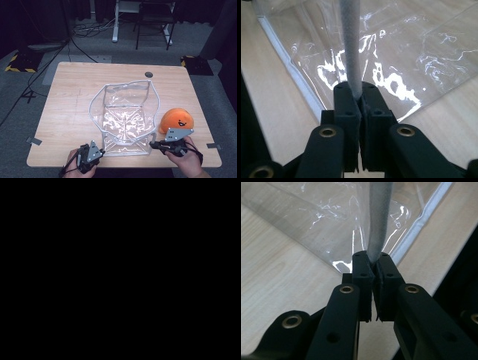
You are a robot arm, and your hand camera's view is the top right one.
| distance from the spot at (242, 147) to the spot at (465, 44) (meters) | 0.271 |
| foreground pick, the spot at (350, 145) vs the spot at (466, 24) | spot at (350, 145) |
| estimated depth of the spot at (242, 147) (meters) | 0.222 |
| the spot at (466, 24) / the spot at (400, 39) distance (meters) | 0.080 |
